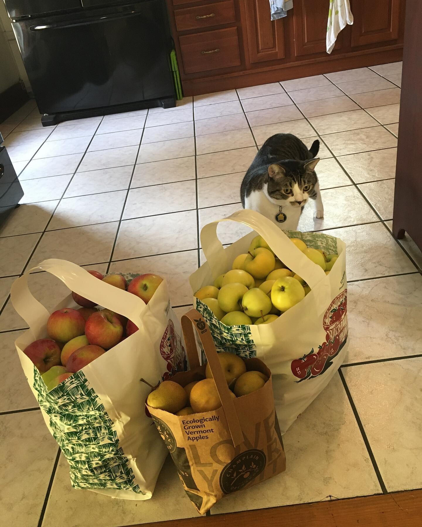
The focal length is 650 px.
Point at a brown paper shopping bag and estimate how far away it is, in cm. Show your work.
Location: (222, 429)
Edge pixels: (194, 309), (232, 491)
Apparent size = sqrt((232 - 194)^2 + (491 - 309)^2) = 186 px
Actual size: about 31.6 cm
Depth = focal length * actual size / apparent size = 650 * 31.6 / 186 = 110.4 cm
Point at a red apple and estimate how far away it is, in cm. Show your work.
Location: (83, 357)
Edge pixels: (66, 367), (100, 347)
Apparent size = sqrt((100 - 66)^2 + (367 - 347)^2) = 39 px
Actual size: about 6.9 cm
Depth = focal length * actual size / apparent size = 650 * 6.9 / 39 = 115.0 cm
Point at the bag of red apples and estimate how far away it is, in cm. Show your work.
Location: (101, 373)
Edge pixels: (84, 270), (120, 497)
Apparent size = sqrt((120 - 84)^2 + (497 - 270)^2) = 230 px
Actual size: about 41.3 cm
Depth = focal length * actual size / apparent size = 650 * 41.3 / 230 = 116.7 cm
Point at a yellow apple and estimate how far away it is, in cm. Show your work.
Location: (228, 366)
Edge pixels: (205, 370), (245, 364)
Apparent size = sqrt((245 - 205)^2 + (370 - 364)^2) = 40 px
Actual size: about 7.3 cm
Depth = focal length * actual size / apparent size = 650 * 7.3 / 40 = 118.6 cm
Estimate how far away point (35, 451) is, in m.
1.353
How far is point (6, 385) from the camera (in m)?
1.523
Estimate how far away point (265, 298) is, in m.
1.221
